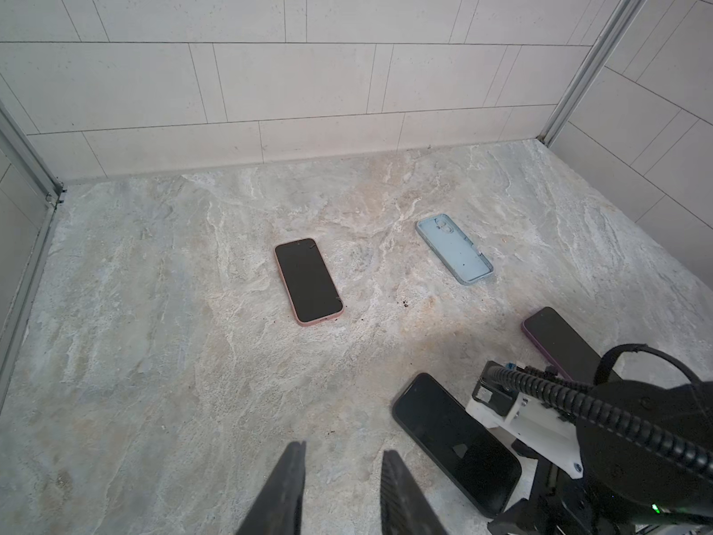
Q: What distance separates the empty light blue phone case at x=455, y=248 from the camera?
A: 55.9 centimeters
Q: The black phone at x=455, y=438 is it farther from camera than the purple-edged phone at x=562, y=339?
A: No
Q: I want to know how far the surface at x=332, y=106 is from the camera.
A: 64.4 centimeters
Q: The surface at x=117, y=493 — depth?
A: 27.8 centimeters
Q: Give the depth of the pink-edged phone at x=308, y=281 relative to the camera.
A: 45.7 centimeters
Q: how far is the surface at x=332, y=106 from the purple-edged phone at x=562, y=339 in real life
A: 58.2 centimeters
